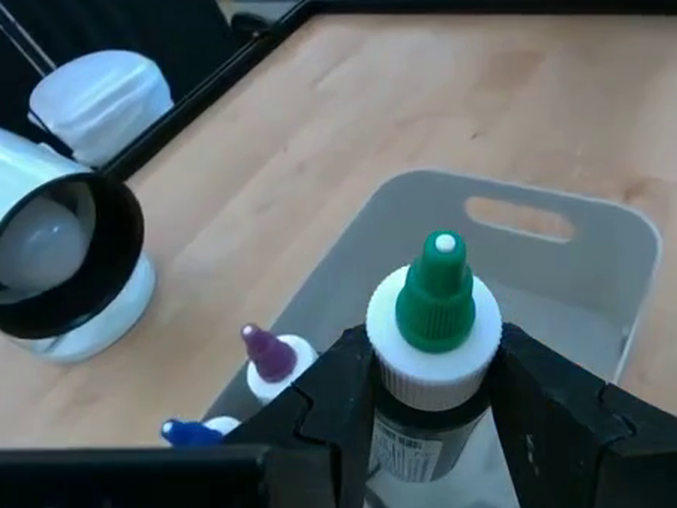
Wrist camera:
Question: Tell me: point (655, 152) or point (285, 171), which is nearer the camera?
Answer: Point (655, 152)

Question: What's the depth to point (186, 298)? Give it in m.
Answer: 0.383 metres

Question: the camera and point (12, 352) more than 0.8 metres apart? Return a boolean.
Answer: False

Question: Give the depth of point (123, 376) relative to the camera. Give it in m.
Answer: 0.351 metres

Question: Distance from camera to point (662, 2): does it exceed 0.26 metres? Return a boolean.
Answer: True

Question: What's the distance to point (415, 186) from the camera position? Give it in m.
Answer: 0.267 metres

